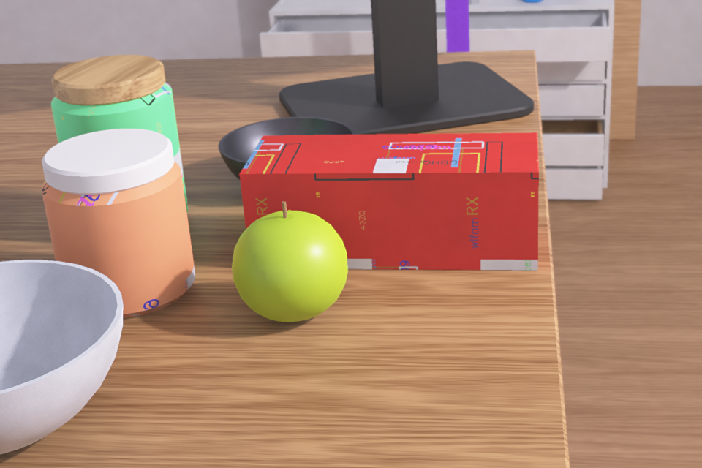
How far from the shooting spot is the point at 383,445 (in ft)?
1.844

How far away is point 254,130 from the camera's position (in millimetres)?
916

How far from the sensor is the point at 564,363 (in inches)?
79.69

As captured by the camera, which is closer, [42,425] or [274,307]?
[42,425]

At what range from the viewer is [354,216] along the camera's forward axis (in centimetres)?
72.8

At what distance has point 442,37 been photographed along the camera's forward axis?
2.498 meters

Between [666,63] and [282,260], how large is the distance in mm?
3023

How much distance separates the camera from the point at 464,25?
2.098 metres

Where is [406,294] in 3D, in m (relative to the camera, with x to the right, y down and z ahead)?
(0.036, 0.039, 0.709)

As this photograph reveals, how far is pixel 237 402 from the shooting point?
0.607 metres

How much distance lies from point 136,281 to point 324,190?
0.136 m

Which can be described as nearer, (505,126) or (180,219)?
(180,219)

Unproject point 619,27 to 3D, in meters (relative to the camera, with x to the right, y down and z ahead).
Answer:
(0.719, -0.552, 2.918)

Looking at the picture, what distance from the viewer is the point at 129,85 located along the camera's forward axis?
761mm

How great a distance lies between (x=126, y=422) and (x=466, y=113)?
50.6 centimetres

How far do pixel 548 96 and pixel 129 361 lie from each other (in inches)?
84.50
